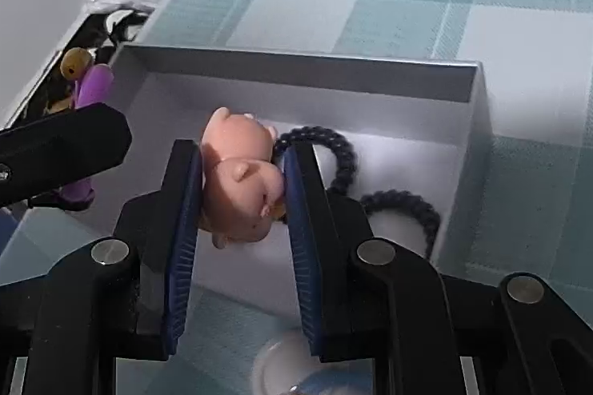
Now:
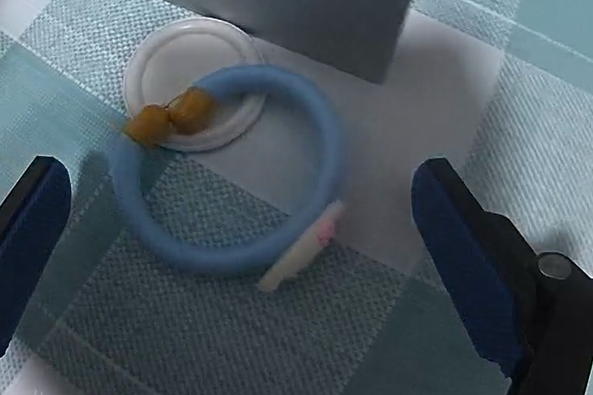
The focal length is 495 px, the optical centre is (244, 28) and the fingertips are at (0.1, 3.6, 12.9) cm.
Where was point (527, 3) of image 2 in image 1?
[564, 259]
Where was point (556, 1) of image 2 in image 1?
[591, 245]
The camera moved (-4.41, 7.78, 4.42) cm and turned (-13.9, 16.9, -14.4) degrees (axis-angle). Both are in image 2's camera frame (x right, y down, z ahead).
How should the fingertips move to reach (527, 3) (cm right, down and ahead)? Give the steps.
Match in image 1: (564, 259)
Lens distortion: too large to triangulate
Depth ≈ 14.8 cm
Right of the camera ≈ 9.6 cm
Down from the camera ≈ -0.9 cm
Offset = (right, down, depth) - fingertips = (9.6, -0.9, 14.8) - (0.1, 3.6, 12.9) = (9.5, -4.5, 1.9) cm
Would closing now pinch that exact spot? no
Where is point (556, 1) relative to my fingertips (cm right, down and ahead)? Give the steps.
Match in image 1: (591, 245)
Lens distortion: too large to triangulate
Depth ≈ 14.7 cm
Right of the camera ≈ 10.8 cm
Down from the camera ≈ -0.9 cm
Offset = (right, down, depth) - fingertips = (10.8, -0.9, 14.7) - (0.1, 3.6, 12.9) = (10.7, -4.5, 1.8) cm
Would closing now pinch that exact spot? no
